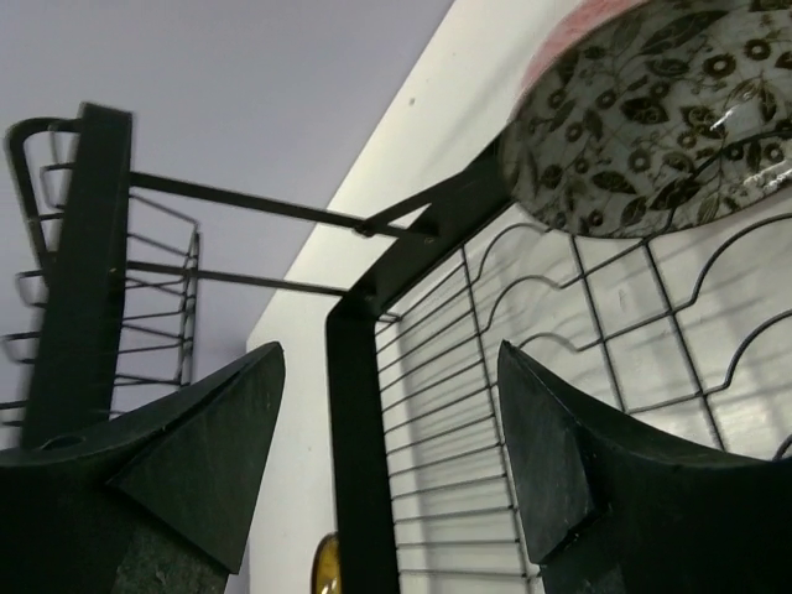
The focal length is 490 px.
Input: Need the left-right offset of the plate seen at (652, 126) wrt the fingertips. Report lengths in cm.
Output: 10.9 centimeters to the right.
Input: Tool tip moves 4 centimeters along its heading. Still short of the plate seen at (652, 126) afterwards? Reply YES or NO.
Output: YES.
